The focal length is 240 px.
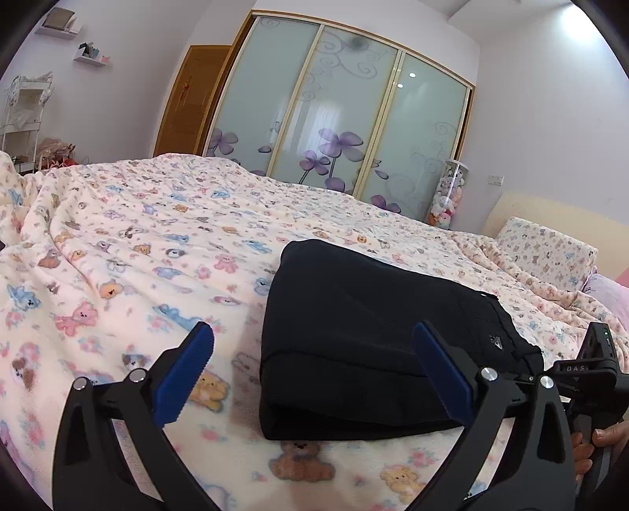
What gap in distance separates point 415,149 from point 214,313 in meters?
2.396

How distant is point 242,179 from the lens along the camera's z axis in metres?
0.913

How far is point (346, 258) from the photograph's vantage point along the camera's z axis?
0.912ft

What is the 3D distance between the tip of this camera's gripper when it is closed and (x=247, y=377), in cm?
6.4

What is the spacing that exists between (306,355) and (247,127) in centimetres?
237.0

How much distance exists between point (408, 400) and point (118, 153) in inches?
124.32

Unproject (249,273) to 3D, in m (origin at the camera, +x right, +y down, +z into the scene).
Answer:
(-0.076, 0.019, 0.274)

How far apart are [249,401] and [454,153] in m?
2.667

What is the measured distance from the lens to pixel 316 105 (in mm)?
1929

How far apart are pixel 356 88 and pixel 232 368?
243.4 centimetres

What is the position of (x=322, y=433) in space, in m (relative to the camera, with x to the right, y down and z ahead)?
(0.004, 0.097, 0.106)

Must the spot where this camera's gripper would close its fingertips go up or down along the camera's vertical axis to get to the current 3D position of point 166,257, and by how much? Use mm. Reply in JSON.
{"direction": "up", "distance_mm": 35}

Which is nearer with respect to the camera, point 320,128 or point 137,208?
point 137,208

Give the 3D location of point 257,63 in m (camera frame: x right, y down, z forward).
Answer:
(-0.558, -1.910, 1.764)

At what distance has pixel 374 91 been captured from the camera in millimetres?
1859

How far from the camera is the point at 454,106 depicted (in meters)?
1.854

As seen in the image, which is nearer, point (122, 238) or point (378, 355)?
point (378, 355)

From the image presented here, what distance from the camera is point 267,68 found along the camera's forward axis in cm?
178.9

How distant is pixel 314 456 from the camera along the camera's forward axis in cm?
9.7

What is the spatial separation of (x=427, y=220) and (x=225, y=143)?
2.090 meters

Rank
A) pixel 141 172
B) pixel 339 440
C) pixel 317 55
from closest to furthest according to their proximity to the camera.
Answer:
1. pixel 339 440
2. pixel 141 172
3. pixel 317 55

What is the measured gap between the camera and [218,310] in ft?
0.659

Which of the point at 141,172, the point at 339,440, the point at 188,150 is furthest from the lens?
the point at 188,150

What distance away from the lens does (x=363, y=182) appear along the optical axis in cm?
216.3

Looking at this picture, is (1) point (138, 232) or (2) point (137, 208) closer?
(1) point (138, 232)

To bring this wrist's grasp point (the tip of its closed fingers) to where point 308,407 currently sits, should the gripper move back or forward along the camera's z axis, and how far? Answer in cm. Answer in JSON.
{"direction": "back", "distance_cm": 3.0}

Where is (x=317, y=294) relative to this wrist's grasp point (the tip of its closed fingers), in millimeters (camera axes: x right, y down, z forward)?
(3, -4, 67)
